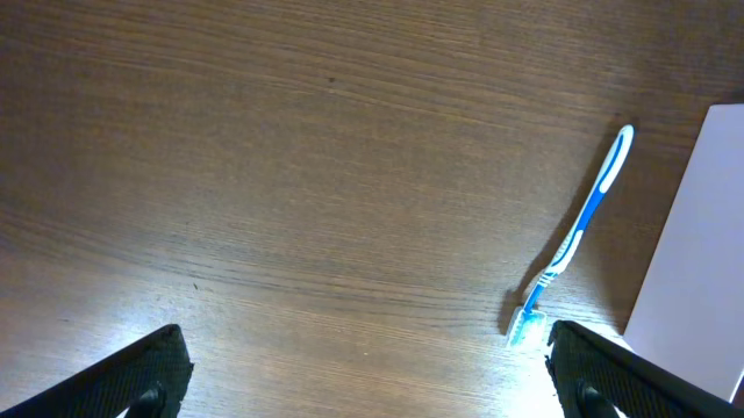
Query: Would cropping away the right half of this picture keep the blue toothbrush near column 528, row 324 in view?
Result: no
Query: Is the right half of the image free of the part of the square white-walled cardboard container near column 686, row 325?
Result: no
